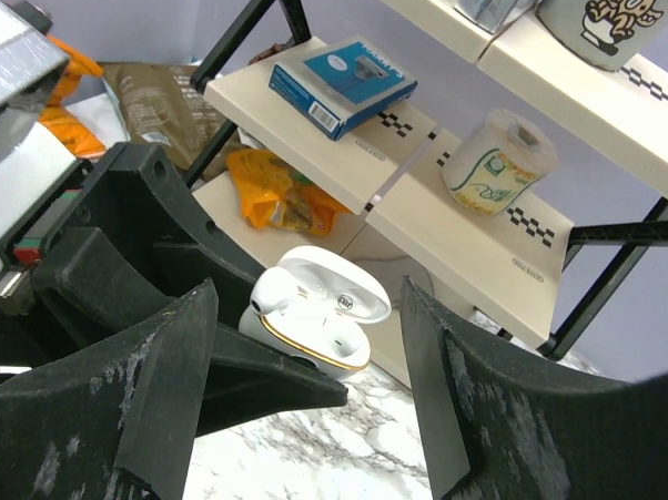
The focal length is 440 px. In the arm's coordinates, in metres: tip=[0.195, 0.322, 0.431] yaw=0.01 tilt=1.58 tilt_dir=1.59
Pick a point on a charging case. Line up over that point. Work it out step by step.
Charging case: pixel (315, 328)
Going straight down, the gripper lands at: (284, 330)
Error right in the image ≈ 0.013 m
Error up in the image ≈ 0.005 m
Image right, in the arm's axes = (cos(yaw), sin(yaw)) = (cos(0.01), sin(0.01)) = (1.000, 0.010)
Image up, in the arm's axes = (-sin(yaw), cos(yaw)) = (-0.010, 1.000)
Move = error right × image right + error up × image up = 0.013 × (1.000, 0.010) + 0.005 × (-0.010, 1.000) = (0.013, 0.005) m
Goal = tip + move = (0.195, 0.322) + (0.013, 0.005) = (0.208, 0.327) m
Length of the move = √(0.013² + 0.005²) = 0.014 m
Already lined up (within 0.02 m)? 0.014 < 0.02, so yes
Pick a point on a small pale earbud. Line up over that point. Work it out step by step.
Small pale earbud: pixel (275, 289)
Going straight down, the gripper lands at: (284, 330)
Error right in the image ≈ -0.007 m
Error up in the image ≈ 0.013 m
Image right, in the arm's axes = (cos(yaw), sin(yaw)) = (cos(0.01), sin(0.01)) = (1.000, 0.010)
Image up, in the arm's axes = (-sin(yaw), cos(yaw)) = (-0.010, 1.000)
Move = error right × image right + error up × image up = -0.007 × (1.000, 0.010) + 0.013 × (-0.010, 1.000) = (-0.007, 0.013) m
Goal = tip + move = (0.195, 0.322) + (-0.007, 0.013) = (0.188, 0.335) m
Length of the move = √((-0.007)² + 0.013²) = 0.015 m
Already lined up (within 0.02 m)? 0.015 < 0.02, so yes
